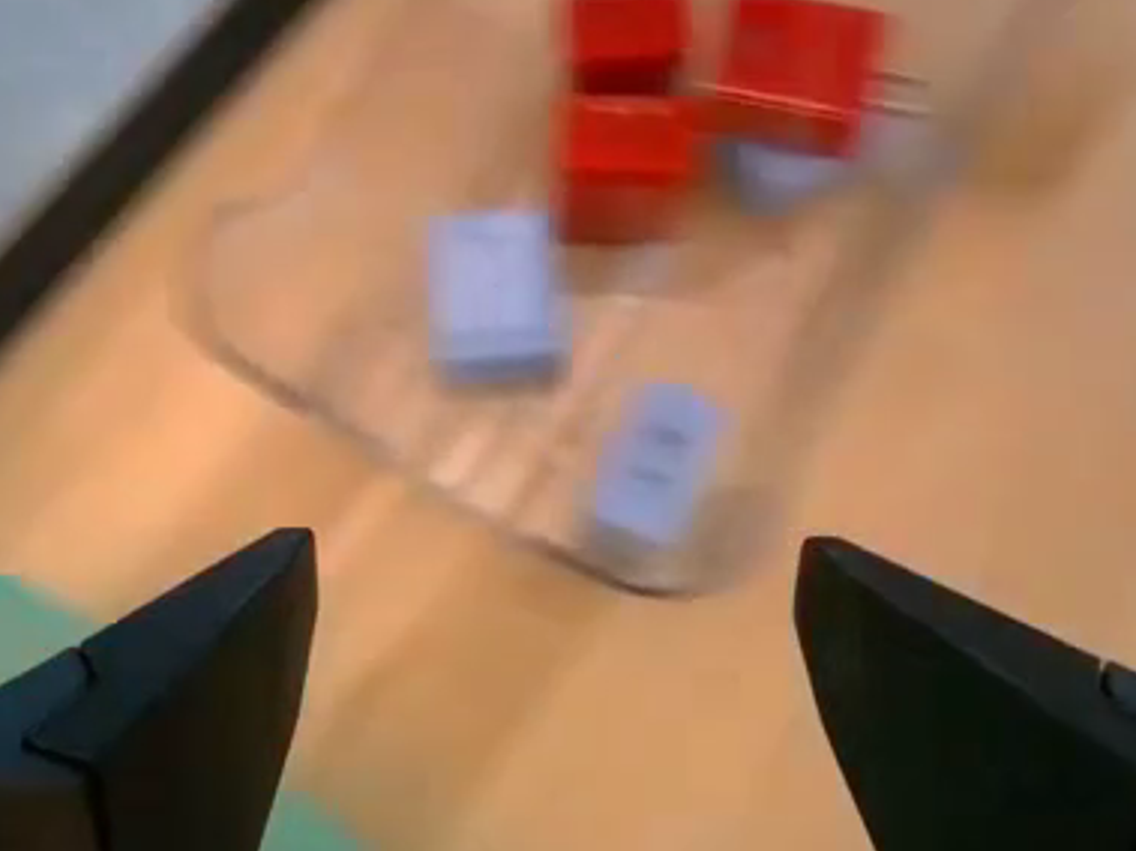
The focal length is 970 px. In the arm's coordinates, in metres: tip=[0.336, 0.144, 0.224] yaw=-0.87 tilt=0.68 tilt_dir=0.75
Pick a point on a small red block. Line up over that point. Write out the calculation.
Small red block: pixel (627, 136)
Where the gripper would land: (524, 681)
Offset right in the picture: about 0.037 m
Offset up in the picture: about 0.168 m
Picture right, in the arm's axes = (cos(yaw), sin(yaw)) = (cos(-0.87), sin(-0.87)) = (0.645, -0.764)
Picture up, in the arm's axes = (-sin(yaw), cos(yaw)) = (0.764, 0.645)
Move = offset right * picture right + offset up * picture up = 0.037 * (0.645, -0.764) + 0.168 * (0.764, 0.645) = (0.152, 0.080) m
Target = tip + move = (0.336, 0.144) + (0.152, 0.080) = (0.488, 0.224) m
Distance to move = sqrt(0.152^2 + 0.080^2) = 0.172 m
Lined up before the move (within 0.02 m)? 0.172 >= 0.02, so no
